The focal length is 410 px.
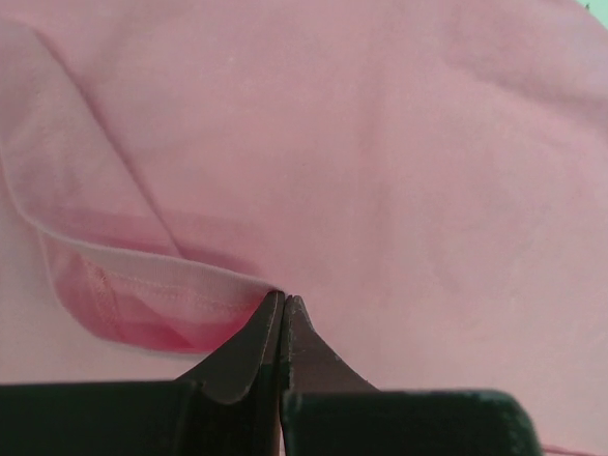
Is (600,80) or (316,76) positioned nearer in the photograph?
(316,76)

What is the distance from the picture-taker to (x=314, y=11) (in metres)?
0.167

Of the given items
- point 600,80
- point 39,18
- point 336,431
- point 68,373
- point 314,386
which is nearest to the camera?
point 336,431

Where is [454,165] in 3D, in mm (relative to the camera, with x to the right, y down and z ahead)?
(75, -31, 201)

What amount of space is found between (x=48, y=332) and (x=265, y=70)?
0.140 m

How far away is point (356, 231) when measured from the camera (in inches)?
7.68

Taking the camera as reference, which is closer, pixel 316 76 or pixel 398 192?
pixel 316 76

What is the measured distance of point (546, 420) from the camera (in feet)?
0.871

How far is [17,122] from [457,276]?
0.688 ft

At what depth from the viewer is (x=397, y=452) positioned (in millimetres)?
30

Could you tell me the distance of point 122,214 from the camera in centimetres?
16.2

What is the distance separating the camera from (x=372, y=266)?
20.2 cm

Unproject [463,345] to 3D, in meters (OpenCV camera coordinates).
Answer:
(0.092, 0.068, 0.230)

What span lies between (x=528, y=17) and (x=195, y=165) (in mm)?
173

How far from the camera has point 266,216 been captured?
0.596 feet

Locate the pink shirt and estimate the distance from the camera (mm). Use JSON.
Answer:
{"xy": [383, 139], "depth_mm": 188}

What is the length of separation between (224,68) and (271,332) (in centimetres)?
11.1

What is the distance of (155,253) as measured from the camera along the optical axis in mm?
169
